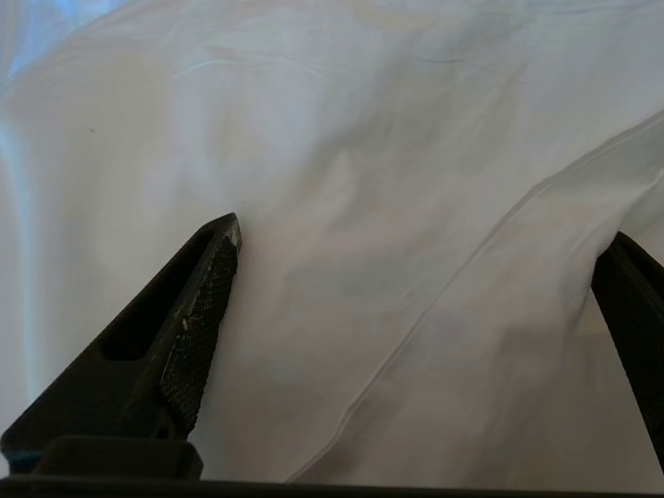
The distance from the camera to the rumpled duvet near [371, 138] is 13 cm.
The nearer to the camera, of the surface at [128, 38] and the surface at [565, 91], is the surface at [565, 91].
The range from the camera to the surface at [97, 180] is 15 cm.
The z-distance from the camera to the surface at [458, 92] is 12 cm.
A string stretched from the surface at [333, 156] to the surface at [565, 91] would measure 7 cm.
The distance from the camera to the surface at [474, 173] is 12 cm.
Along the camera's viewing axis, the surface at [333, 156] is 13 cm out.
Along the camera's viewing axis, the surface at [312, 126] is 13 cm out.
